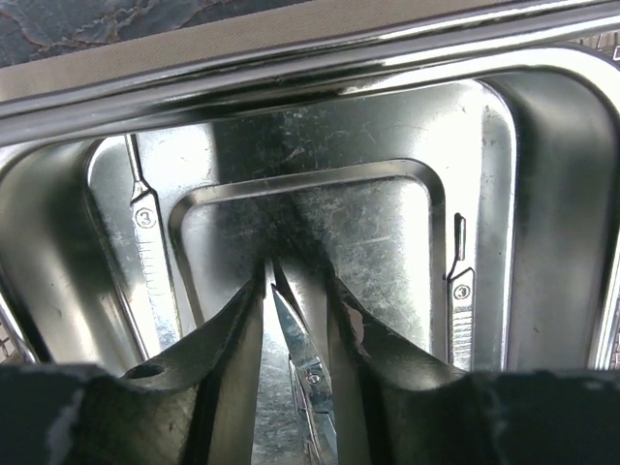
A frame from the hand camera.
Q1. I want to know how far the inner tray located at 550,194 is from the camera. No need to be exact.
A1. 125 millimetres

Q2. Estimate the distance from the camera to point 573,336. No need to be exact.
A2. 125 millimetres

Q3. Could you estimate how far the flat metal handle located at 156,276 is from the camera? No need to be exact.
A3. 148 millimetres

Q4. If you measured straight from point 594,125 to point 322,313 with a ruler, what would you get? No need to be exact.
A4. 101 millimetres

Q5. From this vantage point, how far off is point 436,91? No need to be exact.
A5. 126 millimetres

